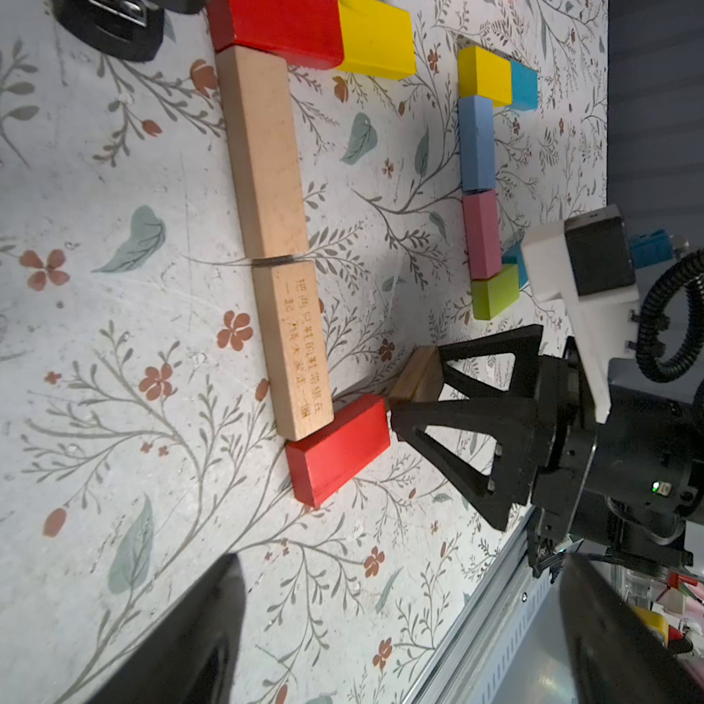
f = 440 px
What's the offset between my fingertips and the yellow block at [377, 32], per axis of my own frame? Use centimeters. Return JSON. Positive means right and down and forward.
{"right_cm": -1.1, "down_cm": -11.0, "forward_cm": 20.1}

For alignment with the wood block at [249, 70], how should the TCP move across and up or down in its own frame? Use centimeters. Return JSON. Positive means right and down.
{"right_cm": -5.8, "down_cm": -9.3}

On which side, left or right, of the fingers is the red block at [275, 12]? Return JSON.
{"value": "left"}

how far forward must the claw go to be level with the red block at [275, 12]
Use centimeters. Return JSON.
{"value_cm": 14.9}

